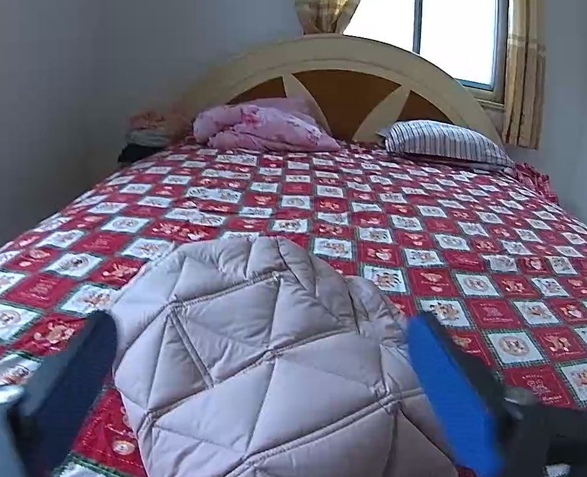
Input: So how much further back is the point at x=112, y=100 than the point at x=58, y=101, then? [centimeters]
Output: It's 40.9 centimeters farther away.
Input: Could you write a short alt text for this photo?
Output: A gripper's view of a puffy quilted item on a bed with a checked cover, an arched headboard and a window behind.
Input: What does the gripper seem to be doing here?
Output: It seems to be handling or folding a puffy quilted item on the bed.
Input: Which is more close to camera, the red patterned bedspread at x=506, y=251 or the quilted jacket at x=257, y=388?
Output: The quilted jacket, I think.
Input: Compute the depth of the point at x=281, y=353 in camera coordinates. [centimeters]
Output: Estimated at 28.3 centimeters.
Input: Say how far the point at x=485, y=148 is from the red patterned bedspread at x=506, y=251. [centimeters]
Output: Looks like 96.7 centimeters.
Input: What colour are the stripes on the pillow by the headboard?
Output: The pillow has dark and white stripes.
